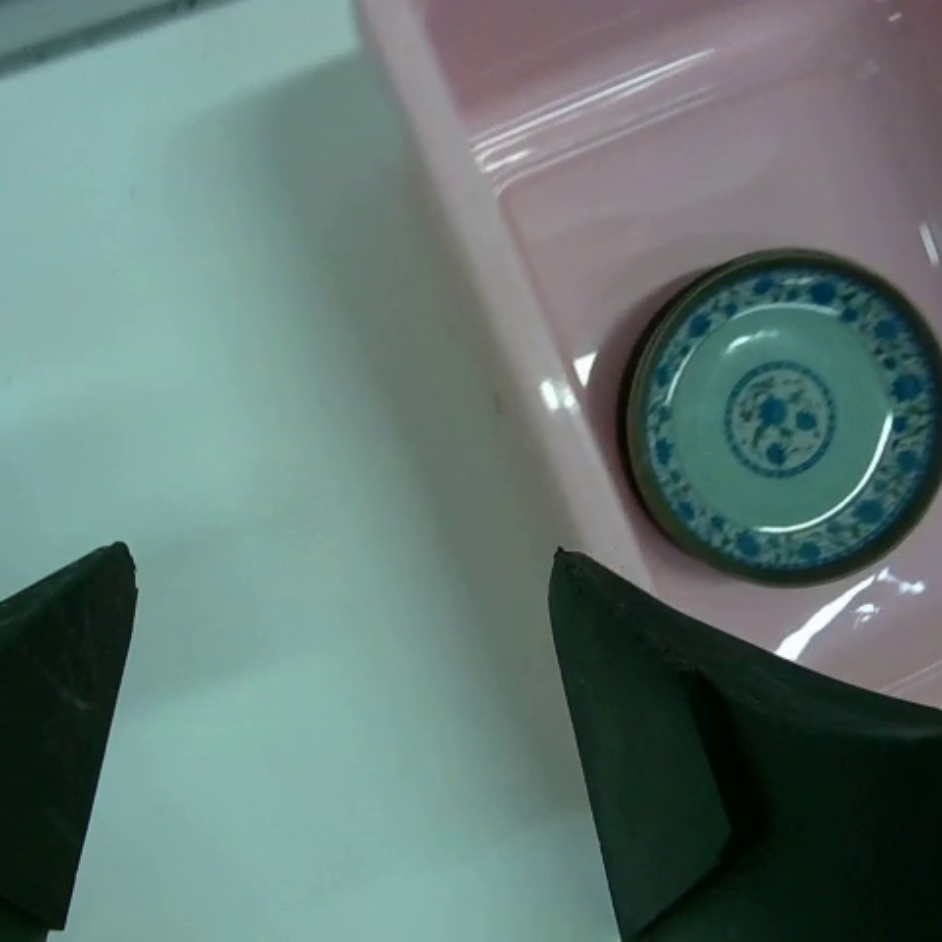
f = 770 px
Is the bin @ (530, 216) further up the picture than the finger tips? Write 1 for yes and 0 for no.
1
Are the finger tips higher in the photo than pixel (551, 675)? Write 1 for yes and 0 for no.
1
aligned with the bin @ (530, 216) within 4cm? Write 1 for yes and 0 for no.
0
